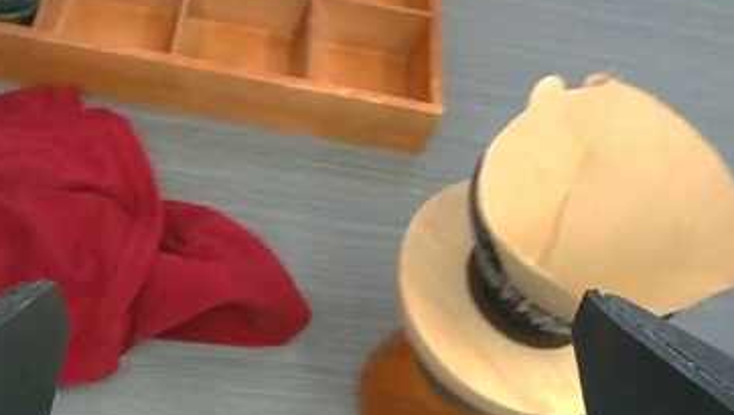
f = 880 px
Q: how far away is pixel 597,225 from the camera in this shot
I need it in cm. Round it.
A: It's roughly 38 cm from the lens.
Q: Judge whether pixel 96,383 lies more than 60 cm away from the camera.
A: Nope
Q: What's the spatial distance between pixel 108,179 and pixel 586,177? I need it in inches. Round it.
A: I get 10 in.
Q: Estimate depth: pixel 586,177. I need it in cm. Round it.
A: 37 cm from the camera.
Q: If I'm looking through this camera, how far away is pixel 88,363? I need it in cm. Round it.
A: Its depth is about 44 cm.
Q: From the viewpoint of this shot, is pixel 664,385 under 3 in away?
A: Nope
